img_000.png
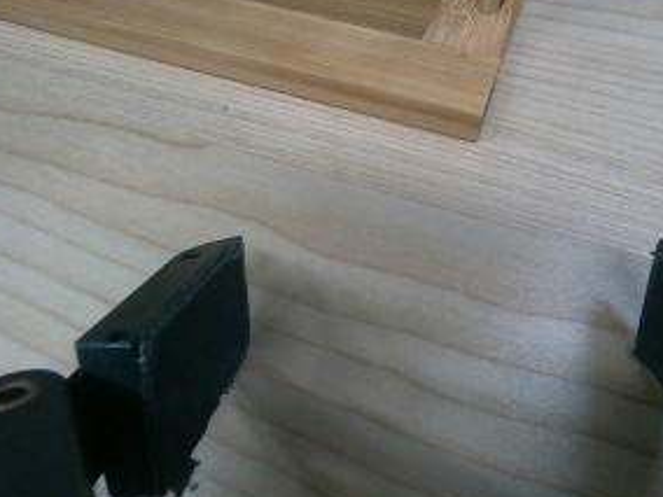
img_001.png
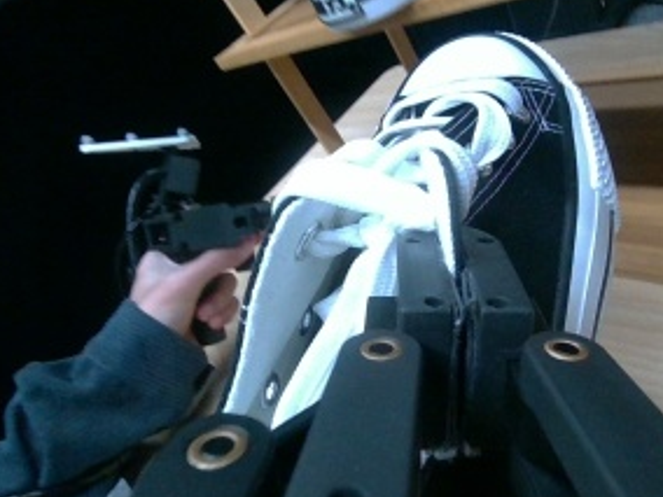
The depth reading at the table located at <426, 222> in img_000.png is 0.114 metres.
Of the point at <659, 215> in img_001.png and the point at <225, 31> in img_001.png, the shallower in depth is the point at <659, 215> in img_001.png.
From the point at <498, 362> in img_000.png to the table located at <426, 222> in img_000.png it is 0.035 metres.
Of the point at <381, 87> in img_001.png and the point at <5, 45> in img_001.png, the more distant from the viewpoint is the point at <5, 45> in img_001.png.
